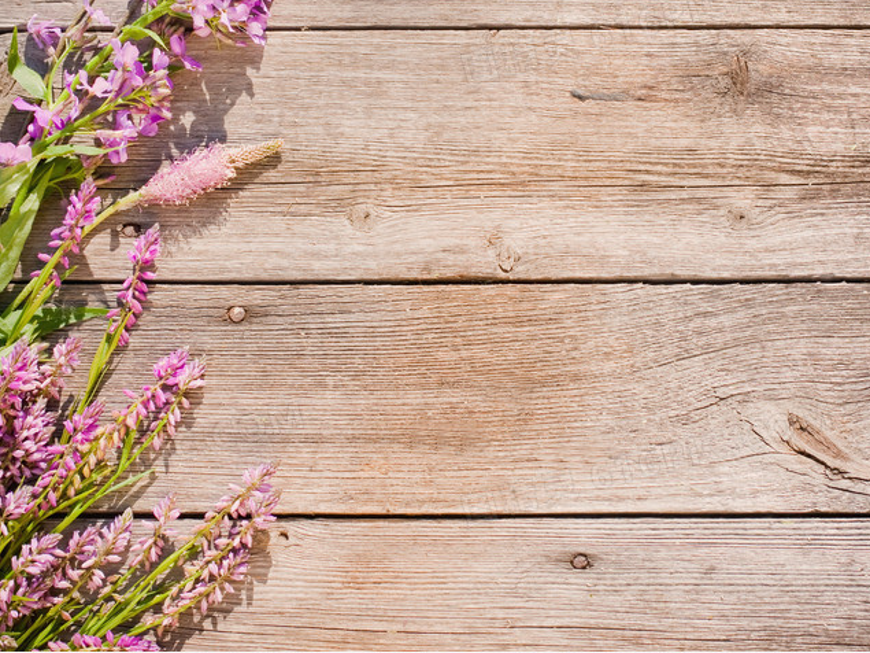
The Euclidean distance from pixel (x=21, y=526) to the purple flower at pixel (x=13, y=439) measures 34 mm.
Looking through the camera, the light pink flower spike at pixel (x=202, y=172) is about 415 mm away.
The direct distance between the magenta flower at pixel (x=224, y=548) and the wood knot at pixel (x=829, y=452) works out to 255 mm.
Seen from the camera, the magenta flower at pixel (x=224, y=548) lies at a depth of 402 mm.
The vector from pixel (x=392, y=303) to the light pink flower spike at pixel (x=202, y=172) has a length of 98 mm.
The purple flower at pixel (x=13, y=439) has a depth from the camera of 401 mm.
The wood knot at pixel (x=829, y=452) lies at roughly 426 mm from the camera.
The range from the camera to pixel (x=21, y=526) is 391 mm.
